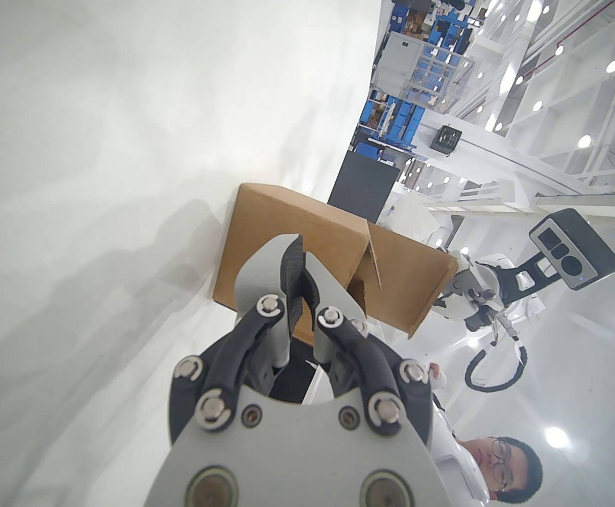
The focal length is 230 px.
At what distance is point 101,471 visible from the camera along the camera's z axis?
0.103 meters

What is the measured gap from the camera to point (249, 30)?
0.288 feet

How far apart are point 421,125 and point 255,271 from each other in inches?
337.69

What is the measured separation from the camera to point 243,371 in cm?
6.7

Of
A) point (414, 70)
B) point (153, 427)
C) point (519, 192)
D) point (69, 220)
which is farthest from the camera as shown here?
point (519, 192)

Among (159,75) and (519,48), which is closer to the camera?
(159,75)

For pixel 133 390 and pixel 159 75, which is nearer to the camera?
pixel 159 75

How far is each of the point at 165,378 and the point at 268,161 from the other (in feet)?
0.514

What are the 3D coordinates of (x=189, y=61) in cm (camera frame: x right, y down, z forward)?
(-3.5, -6.2, 6.9)

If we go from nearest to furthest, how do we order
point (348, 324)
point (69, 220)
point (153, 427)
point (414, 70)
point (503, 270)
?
point (69, 220), point (348, 324), point (153, 427), point (503, 270), point (414, 70)

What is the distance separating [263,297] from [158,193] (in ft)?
0.175

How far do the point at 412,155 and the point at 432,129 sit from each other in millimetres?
901

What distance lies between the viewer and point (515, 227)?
256.57 inches

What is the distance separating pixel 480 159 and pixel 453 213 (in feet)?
5.497

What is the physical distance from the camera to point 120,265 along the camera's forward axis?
7.6cm

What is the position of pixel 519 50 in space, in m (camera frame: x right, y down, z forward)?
(5.493, -5.180, 4.966)

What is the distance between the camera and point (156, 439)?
156mm

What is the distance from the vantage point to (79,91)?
46mm

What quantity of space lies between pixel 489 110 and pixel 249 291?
8878 mm

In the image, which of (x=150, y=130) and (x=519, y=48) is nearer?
(x=150, y=130)

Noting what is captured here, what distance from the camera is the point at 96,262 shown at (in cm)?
6.7

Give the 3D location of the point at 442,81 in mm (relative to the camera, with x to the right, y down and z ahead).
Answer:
(3381, -4143, 5139)

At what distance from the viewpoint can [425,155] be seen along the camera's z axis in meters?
6.903
